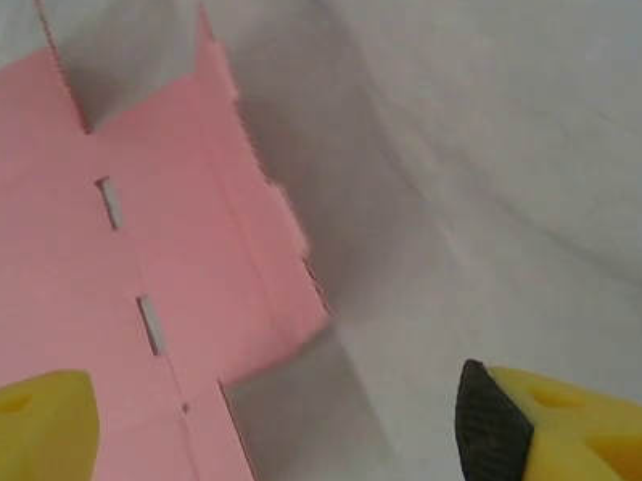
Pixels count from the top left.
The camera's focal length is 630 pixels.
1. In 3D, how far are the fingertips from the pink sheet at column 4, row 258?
16.9 cm
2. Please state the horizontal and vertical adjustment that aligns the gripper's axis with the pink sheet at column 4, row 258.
9.9 cm left, 6.0 cm down
